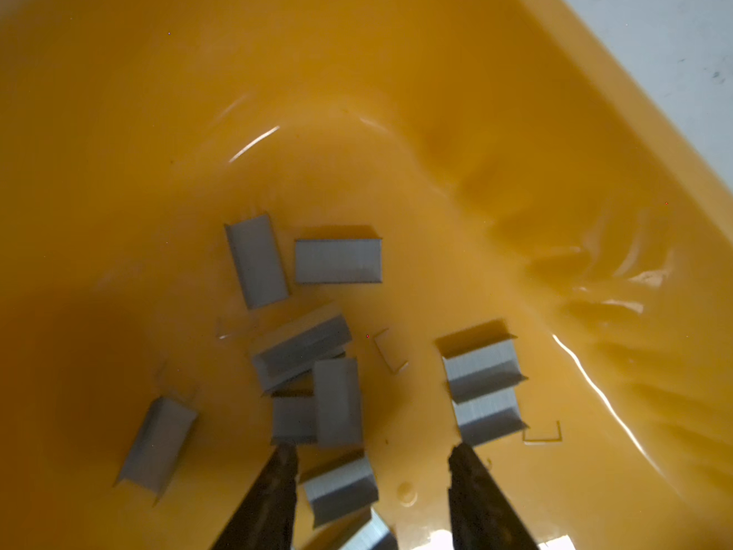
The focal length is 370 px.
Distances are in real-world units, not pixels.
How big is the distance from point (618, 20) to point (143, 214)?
168 millimetres

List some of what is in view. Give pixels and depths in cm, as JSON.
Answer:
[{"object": "yellow tray", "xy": [71, 95], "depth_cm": 6.8}]

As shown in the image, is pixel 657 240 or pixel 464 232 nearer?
pixel 657 240

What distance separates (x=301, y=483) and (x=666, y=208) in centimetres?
11.1

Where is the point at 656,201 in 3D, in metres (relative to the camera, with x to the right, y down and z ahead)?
(0.050, -0.012, 0.064)

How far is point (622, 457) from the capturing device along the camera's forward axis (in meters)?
0.124

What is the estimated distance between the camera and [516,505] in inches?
4.84

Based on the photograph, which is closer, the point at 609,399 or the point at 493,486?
the point at 493,486

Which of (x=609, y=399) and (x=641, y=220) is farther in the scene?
(x=609, y=399)

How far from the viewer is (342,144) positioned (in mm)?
116

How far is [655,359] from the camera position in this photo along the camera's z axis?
97mm

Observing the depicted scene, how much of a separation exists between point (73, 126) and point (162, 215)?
3.9cm

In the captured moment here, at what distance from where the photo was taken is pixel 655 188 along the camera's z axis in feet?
0.203

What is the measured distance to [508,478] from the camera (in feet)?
0.402

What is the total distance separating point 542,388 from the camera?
12.3cm

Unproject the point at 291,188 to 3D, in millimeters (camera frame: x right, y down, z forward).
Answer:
(-23, -26, 116)

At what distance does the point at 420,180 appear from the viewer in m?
0.118

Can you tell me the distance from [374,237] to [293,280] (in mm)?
28
